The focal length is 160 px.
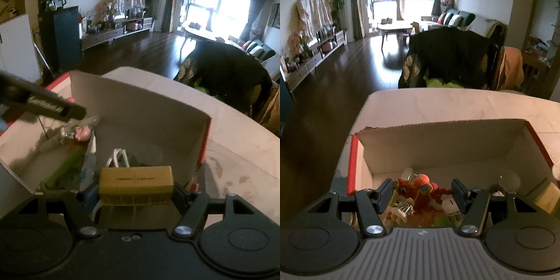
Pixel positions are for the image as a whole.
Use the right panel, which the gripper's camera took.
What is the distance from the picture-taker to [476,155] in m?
0.28

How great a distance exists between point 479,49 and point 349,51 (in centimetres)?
317.7

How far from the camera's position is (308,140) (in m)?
1.30

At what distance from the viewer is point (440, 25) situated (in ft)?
9.03

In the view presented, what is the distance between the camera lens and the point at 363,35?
11.642 feet

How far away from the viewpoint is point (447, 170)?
0.942 feet

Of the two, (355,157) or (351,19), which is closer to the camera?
(355,157)

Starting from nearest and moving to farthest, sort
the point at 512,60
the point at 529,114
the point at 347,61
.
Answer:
the point at 529,114, the point at 512,60, the point at 347,61

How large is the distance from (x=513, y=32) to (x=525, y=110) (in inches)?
69.36

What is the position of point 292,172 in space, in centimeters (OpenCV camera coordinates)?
(-112.9, 27.6, 106.8)

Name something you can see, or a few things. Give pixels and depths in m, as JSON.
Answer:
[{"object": "open box", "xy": [436, 144], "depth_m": 0.243}, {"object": "red toy", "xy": [421, 189], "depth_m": 0.146}]

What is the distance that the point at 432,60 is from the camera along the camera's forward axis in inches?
36.39

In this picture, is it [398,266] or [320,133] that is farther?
[320,133]

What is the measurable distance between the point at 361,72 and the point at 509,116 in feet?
7.64

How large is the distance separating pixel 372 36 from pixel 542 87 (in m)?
4.28

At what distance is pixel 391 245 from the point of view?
4.8 centimetres

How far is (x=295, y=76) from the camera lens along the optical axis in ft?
5.38

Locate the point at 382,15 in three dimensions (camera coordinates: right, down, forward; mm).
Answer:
(-1055, -3448, 3397)
